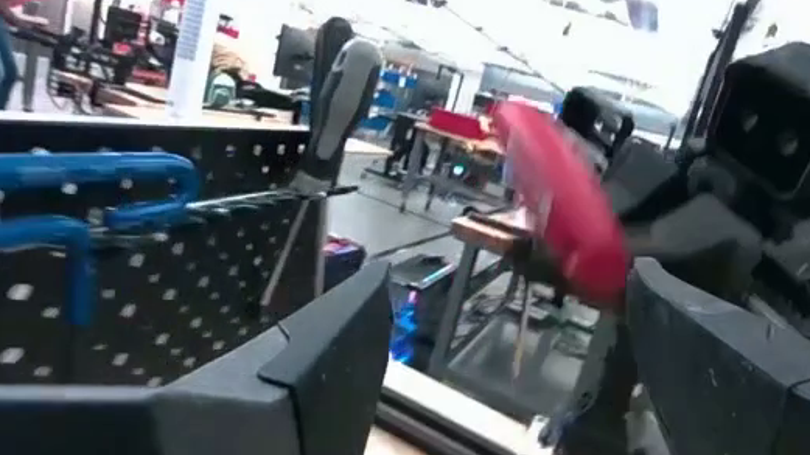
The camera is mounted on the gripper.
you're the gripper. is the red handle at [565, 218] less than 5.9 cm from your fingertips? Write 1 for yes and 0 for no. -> 1
